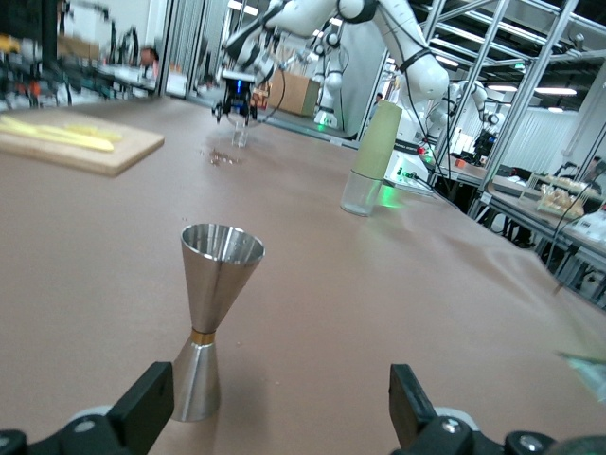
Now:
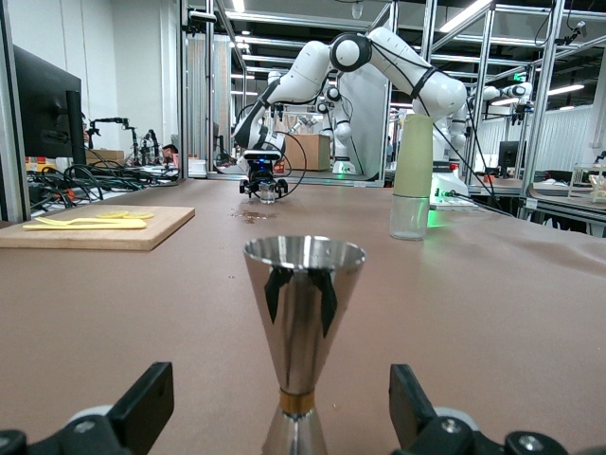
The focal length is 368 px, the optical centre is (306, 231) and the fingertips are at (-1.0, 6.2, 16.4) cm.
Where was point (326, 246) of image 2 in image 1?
[242, 237]
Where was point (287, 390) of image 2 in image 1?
[196, 329]
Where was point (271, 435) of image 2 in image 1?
[181, 355]
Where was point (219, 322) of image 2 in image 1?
[164, 260]
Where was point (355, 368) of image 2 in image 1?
[265, 319]
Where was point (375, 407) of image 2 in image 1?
[270, 349]
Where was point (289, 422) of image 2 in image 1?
[194, 349]
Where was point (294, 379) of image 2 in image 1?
[202, 323]
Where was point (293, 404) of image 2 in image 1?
[199, 338]
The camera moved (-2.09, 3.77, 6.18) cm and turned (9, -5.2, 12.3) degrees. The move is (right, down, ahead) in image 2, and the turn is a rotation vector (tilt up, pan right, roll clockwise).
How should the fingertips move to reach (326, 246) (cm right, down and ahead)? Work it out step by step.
Same point in image 1: (242, 237)
Lens distortion: small
Corrected for the turn = (242, 237) rotated by (-9, 5.2, -12.3) degrees = (284, 305)
Parallax in y = 305 - 246 = 59 px
Pixels from centre = 305 - 231 = 74 px
Depth = (focal length * move down - pixels from centre * move ahead) / parallax = (368 * 3.77 - 74 * 6.18) / 59 = (1387.36 - 457.32) / 59 = 930.04 / 59 = 15.8 cm
Right of the camera = (x - centre x) * depth / focal length = (326 - 306) * 15.8 / 368 = 0.9 cm
Down from the camera = (y - centre y) * depth / focal length = (246 - 231) * 15.8 / 368 = 0.6 cm
From the fingertips = (right, down, depth) - fingertips = (0.9, 0.6, 15.8) - (-1.0, 6.2, 16.4) = (1.9, -5.6, -0.6) cm
Between the fingers? no
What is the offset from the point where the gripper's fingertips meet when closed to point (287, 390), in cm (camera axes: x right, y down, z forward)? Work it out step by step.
Same point in image 1: (196, 329)
Lens distortion: small
Corrected for the turn = (196, 329) rotated by (-9, 5.2, -12.3) degrees = (256, 410)
Parallax in x = 256 - 287 = -31 px
Pixels from centre = 256 - 306 = -50 px
Depth = (focal length * move right - pixels from centre * move ahead) / parallax = (368 * (-2.09) - (-50) * 6.18) / (-31) = (-769.12 - (-309)) / (-31) = -460.12 / (-31) = 14.8 cm
Right of the camera = (x - centre x) * depth / focal length = (287 - 306) * 14.8 / 368 = -0.8 cm
Down from the camera = (y - centre y) * depth / focal length = (390 - 231) * 14.8 / 368 = 6.4 cm
From the fingertips = (right, down, depth) - fingertips = (-0.8, 6.4, 14.8) - (-1.0, 6.2, 16.4) = (0.2, 0.2, -1.6) cm
Between the fingers? yes
